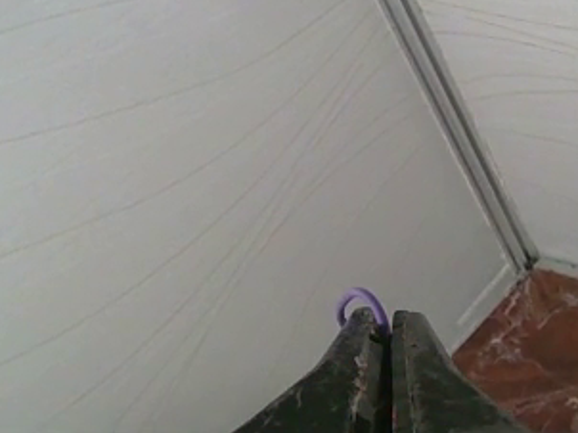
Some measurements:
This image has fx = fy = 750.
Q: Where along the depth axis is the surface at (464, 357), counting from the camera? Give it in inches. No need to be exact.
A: 37 in.
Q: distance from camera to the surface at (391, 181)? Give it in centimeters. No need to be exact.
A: 94 cm.
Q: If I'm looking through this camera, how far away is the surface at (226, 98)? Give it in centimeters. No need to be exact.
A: 82 cm.
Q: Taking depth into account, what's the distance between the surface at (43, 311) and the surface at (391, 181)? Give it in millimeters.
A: 428 mm.
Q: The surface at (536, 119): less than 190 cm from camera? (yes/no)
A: Yes.
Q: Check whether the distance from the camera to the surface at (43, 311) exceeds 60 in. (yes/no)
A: No.
